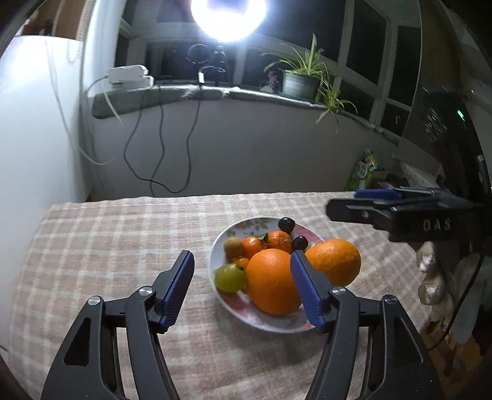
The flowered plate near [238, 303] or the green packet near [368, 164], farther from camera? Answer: the green packet
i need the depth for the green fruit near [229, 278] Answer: approximately 18 cm
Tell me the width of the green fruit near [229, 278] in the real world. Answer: approximately 3 cm
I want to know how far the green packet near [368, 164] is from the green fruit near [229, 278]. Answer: approximately 90 cm
